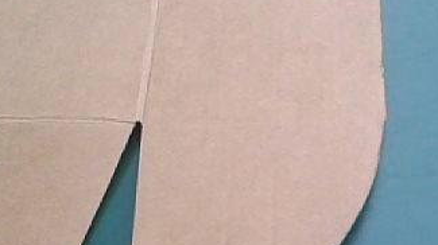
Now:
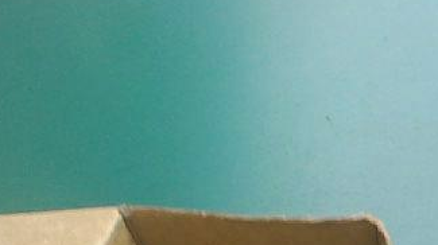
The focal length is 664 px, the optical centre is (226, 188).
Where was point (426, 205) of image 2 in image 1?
out of view
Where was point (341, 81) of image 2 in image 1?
out of view
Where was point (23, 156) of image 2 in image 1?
out of view
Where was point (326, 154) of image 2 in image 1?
out of view
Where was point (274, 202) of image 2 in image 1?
out of view
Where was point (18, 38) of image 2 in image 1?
out of view
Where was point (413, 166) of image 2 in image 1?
out of view
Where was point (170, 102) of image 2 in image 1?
out of view
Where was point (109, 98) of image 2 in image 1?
out of view
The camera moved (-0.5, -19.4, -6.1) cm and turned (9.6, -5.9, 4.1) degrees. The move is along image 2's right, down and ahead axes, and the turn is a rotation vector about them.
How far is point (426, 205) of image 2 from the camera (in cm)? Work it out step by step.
Same point in image 1: out of view, so can't triangulate
Depth ≈ 43.3 cm
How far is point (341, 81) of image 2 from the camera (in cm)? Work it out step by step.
Same point in image 1: out of view, so can't triangulate
Depth ≈ 50.6 cm
